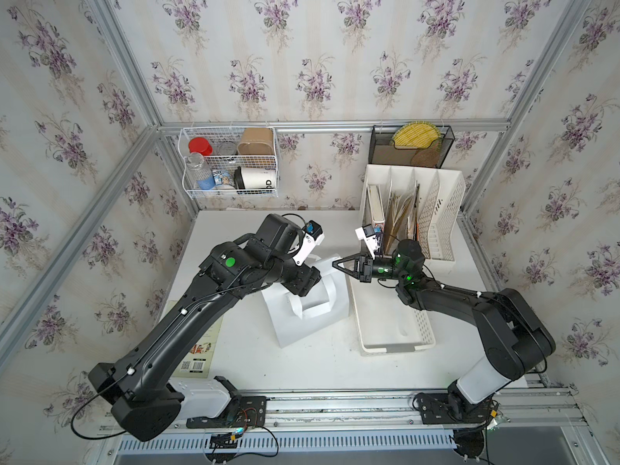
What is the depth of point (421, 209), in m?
1.109
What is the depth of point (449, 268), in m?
0.981
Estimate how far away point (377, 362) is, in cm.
82.8
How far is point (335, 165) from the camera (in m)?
1.117
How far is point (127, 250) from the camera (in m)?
0.828
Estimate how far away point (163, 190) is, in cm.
103.5
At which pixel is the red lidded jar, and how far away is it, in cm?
(198, 144), 93.2 cm
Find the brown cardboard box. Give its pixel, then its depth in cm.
(254, 141), 88.8 cm
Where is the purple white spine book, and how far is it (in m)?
(375, 201), 0.908 m
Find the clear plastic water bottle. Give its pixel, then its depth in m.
(201, 173), 0.932 m
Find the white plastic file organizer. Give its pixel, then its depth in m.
(425, 204), 1.079 m
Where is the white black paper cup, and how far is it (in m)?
(244, 178), 0.928 m
